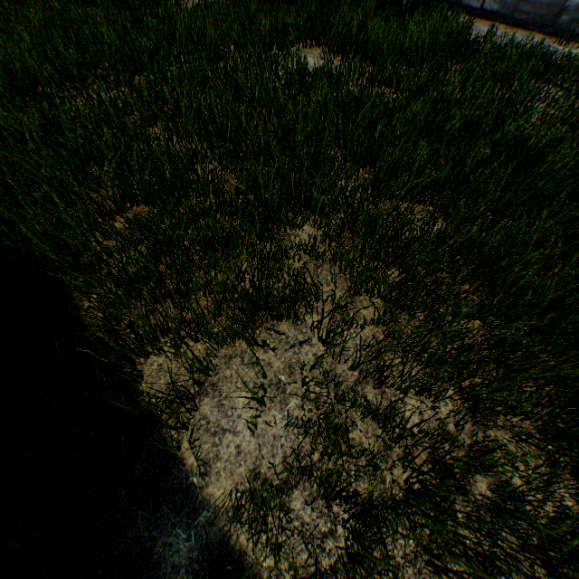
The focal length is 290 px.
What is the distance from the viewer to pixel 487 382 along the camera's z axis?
2.48m

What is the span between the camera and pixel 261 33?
6.22 meters

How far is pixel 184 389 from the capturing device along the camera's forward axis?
99.0 inches

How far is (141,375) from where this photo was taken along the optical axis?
252 cm

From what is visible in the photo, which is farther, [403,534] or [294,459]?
[294,459]

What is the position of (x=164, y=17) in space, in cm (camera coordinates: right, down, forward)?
(-303, -657, 700)

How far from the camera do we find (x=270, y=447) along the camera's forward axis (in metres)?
2.30

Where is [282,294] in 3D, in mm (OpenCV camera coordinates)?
(-61, 44, 2588)

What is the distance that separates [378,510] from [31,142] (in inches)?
216

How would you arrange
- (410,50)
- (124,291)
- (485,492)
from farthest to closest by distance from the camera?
(410,50), (124,291), (485,492)

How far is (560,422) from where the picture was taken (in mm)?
2312

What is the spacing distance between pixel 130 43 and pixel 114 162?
4.01m

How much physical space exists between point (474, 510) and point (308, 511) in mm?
1202

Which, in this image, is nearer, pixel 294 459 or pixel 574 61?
pixel 294 459

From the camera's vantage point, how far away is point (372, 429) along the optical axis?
7.84 ft

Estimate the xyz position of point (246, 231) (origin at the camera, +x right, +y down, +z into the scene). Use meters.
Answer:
(-0.46, -0.62, 3.09)

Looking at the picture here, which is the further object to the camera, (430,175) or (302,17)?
(302,17)

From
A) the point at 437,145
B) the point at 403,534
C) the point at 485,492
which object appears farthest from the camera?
the point at 437,145

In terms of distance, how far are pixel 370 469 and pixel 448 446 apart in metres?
0.71

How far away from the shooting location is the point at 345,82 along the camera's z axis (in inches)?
193

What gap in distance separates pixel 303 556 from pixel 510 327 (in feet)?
8.63

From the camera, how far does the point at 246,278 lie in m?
3.01

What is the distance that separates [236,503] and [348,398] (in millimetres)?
1143
